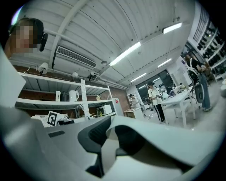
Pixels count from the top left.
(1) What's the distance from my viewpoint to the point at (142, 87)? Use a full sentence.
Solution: The distance from the camera to the point at (142, 87) is 4.75 m.
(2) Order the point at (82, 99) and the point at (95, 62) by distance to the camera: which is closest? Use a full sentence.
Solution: Looking at the point at (82, 99) and the point at (95, 62), the camera sits closer to the point at (82, 99).
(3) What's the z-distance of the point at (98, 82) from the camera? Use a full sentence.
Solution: From where the picture was taken, the point at (98, 82) is about 2.56 m away.
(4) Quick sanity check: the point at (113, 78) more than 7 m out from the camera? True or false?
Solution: False
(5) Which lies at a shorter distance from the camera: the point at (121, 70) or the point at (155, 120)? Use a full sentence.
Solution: Measured from the camera, the closer of the point at (121, 70) and the point at (155, 120) is the point at (155, 120).
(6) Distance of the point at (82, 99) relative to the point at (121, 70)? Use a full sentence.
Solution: distance from the point at (121, 70) to the point at (82, 99) is roughly 2.58 m
